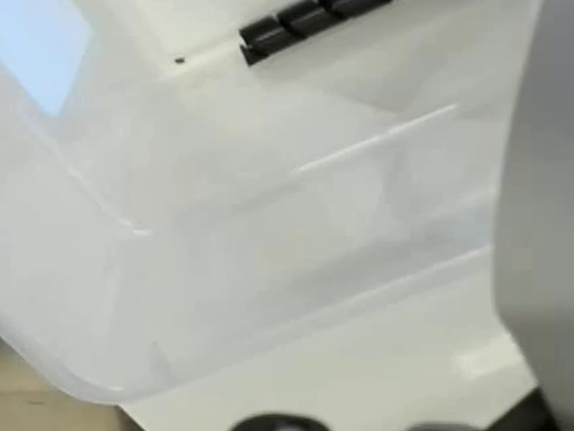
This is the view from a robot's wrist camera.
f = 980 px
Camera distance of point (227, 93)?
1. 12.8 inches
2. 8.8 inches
1
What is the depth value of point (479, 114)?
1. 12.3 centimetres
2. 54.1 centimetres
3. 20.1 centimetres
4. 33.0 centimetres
4
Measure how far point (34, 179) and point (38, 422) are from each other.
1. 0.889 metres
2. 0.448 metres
2
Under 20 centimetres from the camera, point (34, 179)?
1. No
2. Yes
1
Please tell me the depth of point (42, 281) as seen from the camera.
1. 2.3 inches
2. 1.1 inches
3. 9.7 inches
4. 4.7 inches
3
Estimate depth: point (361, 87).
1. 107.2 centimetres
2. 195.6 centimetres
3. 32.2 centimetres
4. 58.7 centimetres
3
